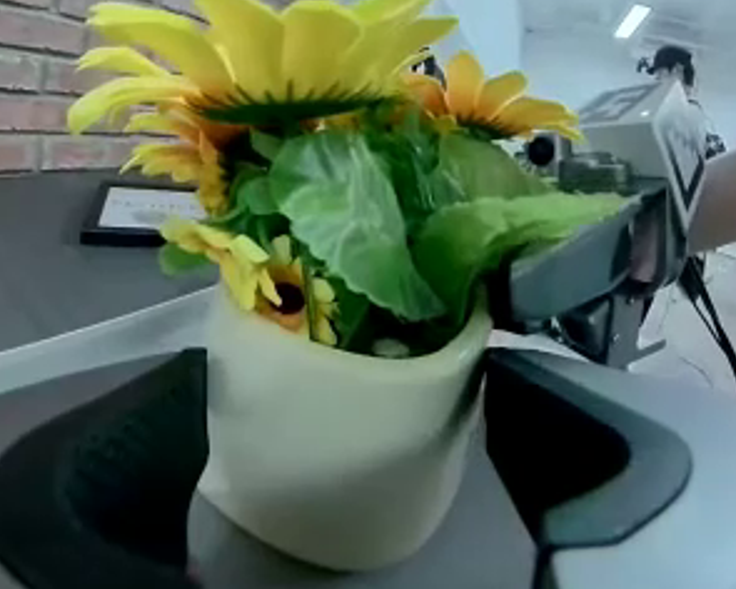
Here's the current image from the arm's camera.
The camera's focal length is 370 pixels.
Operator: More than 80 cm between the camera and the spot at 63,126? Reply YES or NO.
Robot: NO
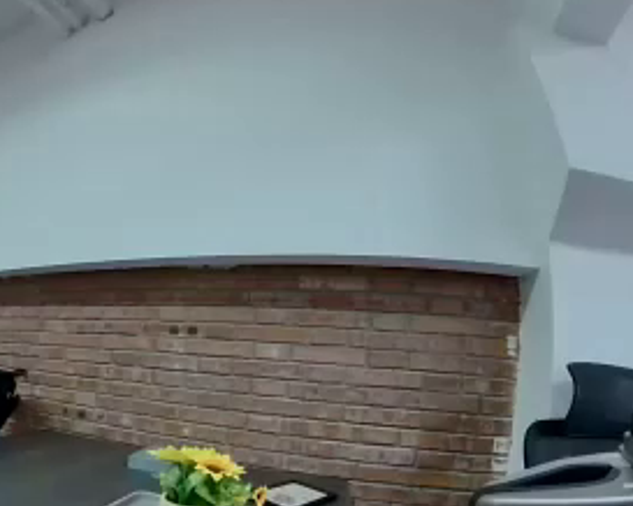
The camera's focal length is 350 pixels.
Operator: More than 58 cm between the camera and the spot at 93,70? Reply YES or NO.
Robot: YES
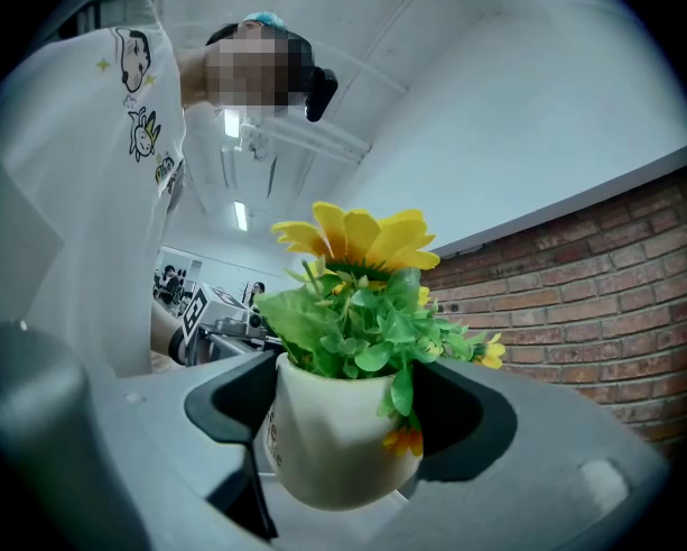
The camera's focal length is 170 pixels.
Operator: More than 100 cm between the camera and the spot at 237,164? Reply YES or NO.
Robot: YES
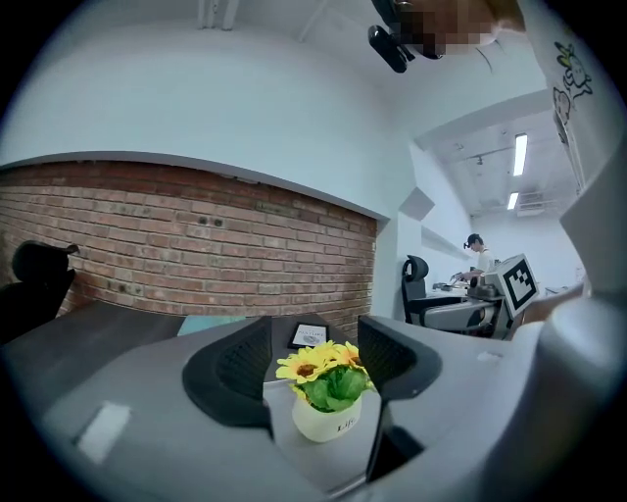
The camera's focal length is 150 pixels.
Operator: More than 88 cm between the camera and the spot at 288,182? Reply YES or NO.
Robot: NO
